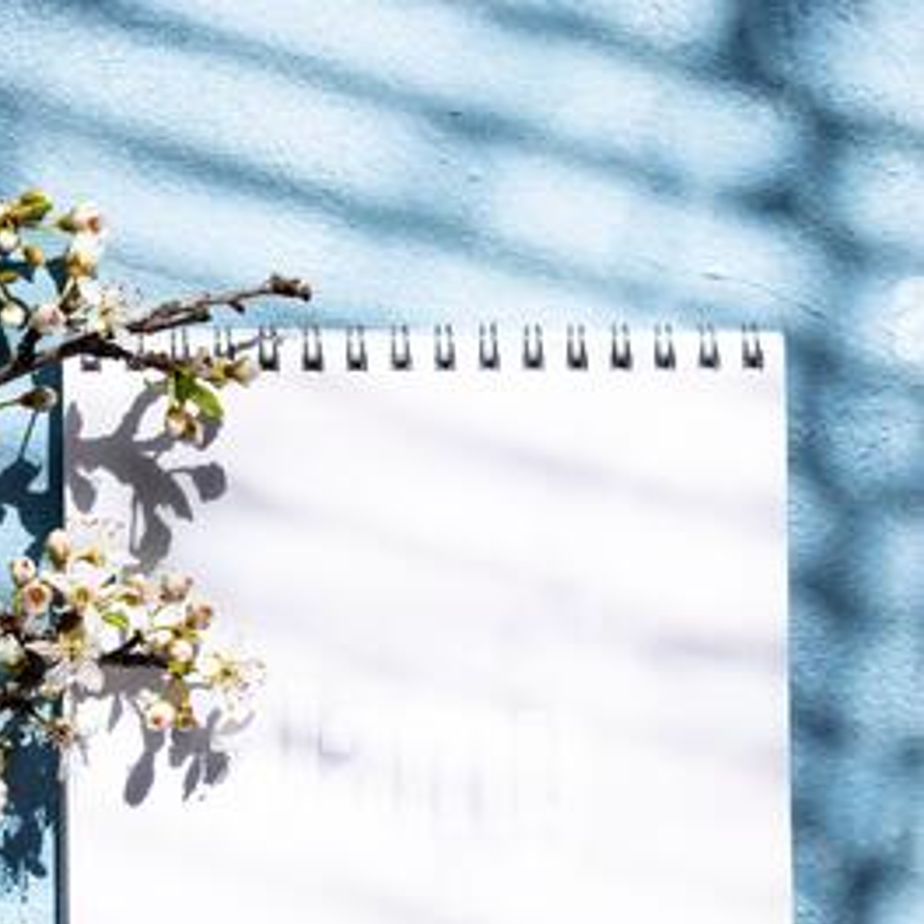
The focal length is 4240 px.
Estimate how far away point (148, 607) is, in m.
0.853
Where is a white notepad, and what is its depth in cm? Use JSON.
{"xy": [432, 880], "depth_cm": 86.4}
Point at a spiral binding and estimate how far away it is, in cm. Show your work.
Location: (446, 348)
Opposite edges: (82, 362), (761, 348)
Span in the image = √((761 − 82)² + (362 − 348)²) = 679 px
Real span ≈ 13.8 cm
Depth = focal length × real span ÷ span in the image = 4240 × 13.8 ÷ 679 = 86.2 cm
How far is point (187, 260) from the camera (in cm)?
86.6
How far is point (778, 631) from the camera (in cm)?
86.4
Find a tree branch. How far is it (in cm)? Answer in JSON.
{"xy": [106, 348], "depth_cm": 85.2}
